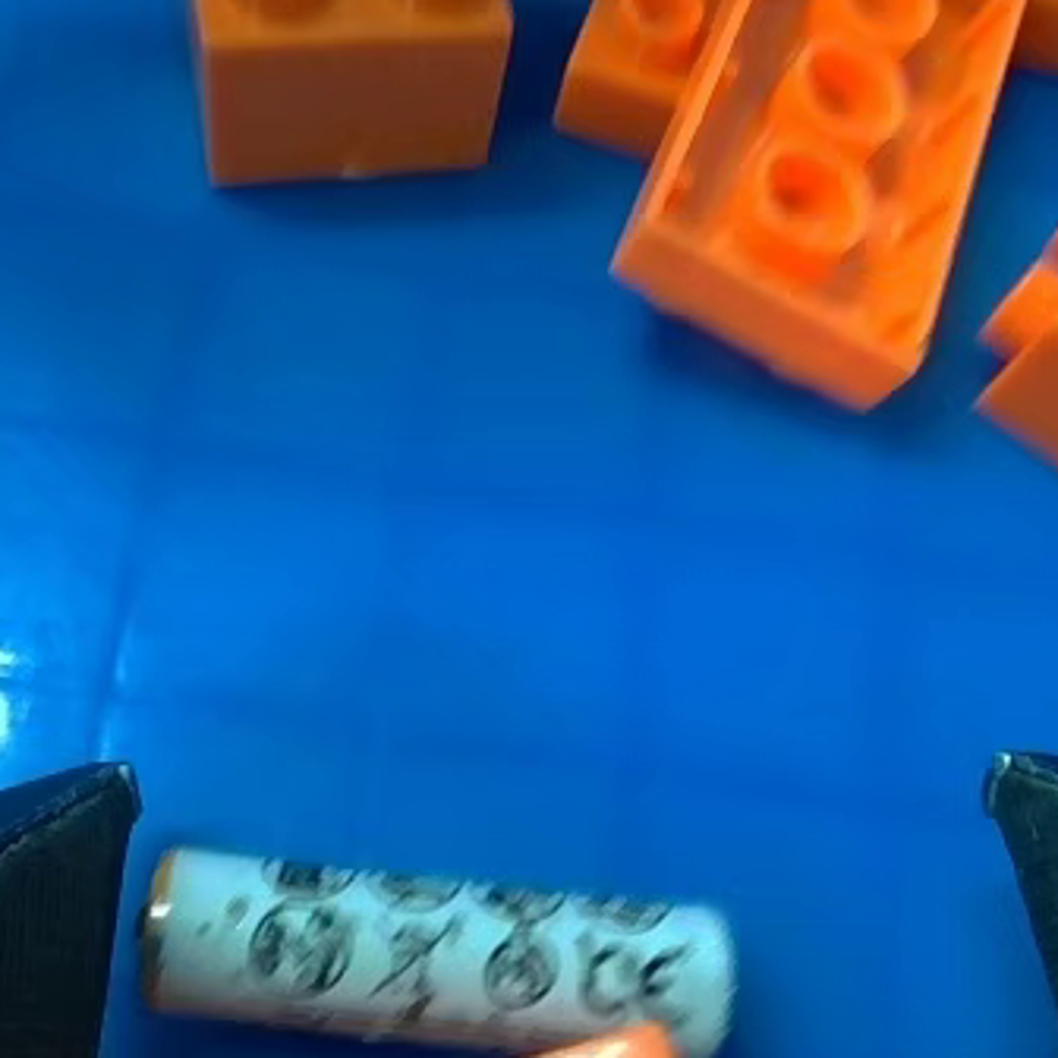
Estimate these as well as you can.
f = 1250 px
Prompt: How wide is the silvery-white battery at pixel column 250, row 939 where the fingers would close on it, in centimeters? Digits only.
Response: 1.3

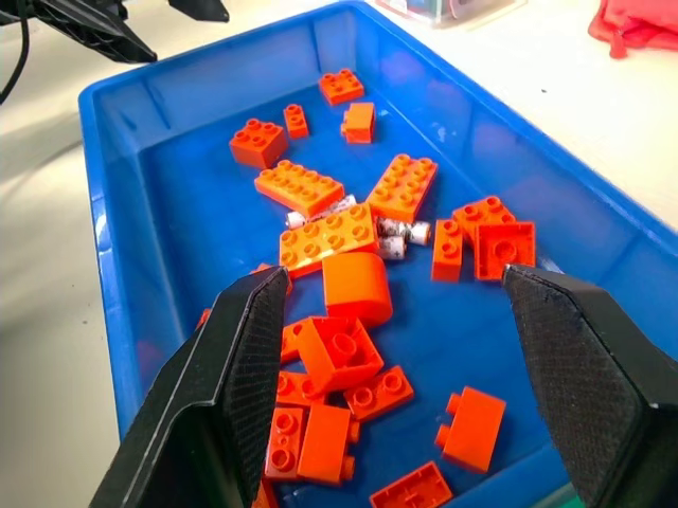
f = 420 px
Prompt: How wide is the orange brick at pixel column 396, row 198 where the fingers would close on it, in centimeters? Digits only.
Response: 3.0

